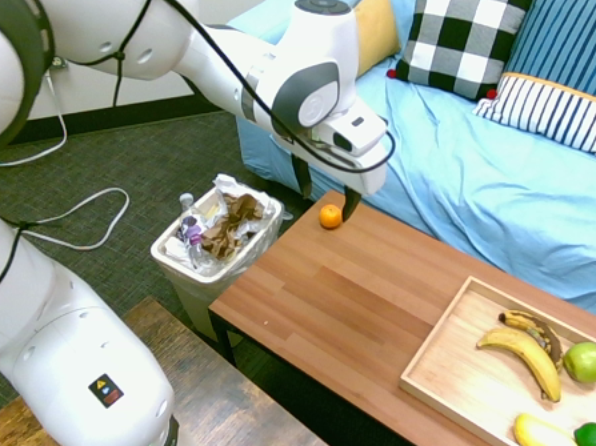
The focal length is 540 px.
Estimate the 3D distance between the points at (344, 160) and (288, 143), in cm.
11.5
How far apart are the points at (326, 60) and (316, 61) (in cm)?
1.5
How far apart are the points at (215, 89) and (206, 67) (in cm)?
22.1
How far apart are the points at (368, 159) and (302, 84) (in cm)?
17.4
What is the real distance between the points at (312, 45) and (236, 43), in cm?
10.0
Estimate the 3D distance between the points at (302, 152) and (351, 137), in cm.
13.6
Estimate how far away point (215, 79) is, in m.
0.655
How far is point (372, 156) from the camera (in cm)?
75.7
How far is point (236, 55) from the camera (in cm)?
65.4
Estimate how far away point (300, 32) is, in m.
0.642
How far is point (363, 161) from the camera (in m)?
0.750
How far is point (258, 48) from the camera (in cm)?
66.4
